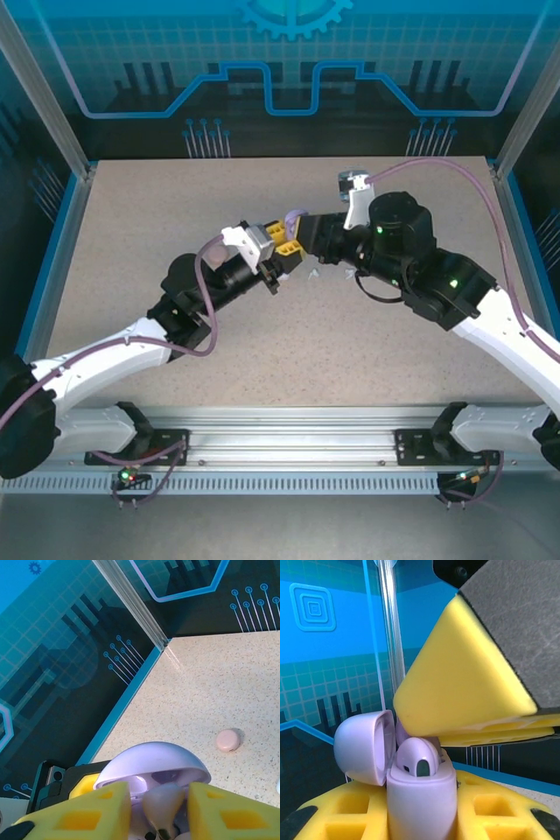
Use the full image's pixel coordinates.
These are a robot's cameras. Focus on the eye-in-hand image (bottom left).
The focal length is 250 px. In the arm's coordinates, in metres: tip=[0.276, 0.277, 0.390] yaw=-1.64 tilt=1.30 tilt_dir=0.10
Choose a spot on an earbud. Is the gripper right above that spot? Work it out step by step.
Earbud: pixel (160, 801)
Going straight down, the gripper lands at: (158, 794)
Offset right in the image: about 0.001 m
Offset up in the image: about -0.003 m
Image right, in the arm's axes = (cos(yaw), sin(yaw)) = (cos(-1.64), sin(-1.64)) = (-0.069, -0.998)
Image up, in the arm's axes = (-sin(yaw), cos(yaw)) = (0.998, -0.069)
Move = offset right * image right + offset up * image up = 0.001 * (-0.069, -0.998) + (-0.003) * (0.998, -0.069) = (-0.003, -0.001) m
New position = tip + move = (0.276, 0.277) + (-0.003, -0.001) = (0.273, 0.276) m
Length of the move = sqrt((-0.003)^2 + (-0.001)^2) = 0.003 m
Lined up (within 0.02 m)? 0.003 < 0.02, so yes
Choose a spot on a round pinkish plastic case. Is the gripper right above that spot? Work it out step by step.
Round pinkish plastic case: pixel (228, 739)
Going straight down, the gripper lands at: (158, 794)
Offset right in the image: about -0.046 m (as if seen from straight overhead; perspective puts the point's pixel right of the landing spot)
Offset up in the image: about 0.268 m
Image right, in the arm's axes = (cos(yaw), sin(yaw)) = (cos(-1.64), sin(-1.64)) = (-0.069, -0.998)
Image up, in the arm's axes = (-sin(yaw), cos(yaw)) = (0.998, -0.069)
Move = offset right * image right + offset up * image up = -0.046 * (-0.069, -0.998) + 0.268 * (0.998, -0.069) = (0.271, 0.027) m
New position = tip + move = (0.276, 0.277) + (0.271, 0.027) = (0.547, 0.304) m
Length of the move = sqrt(0.271^2 + 0.027^2) = 0.272 m
Lined up (within 0.02 m)? 0.272 >= 0.02, so no
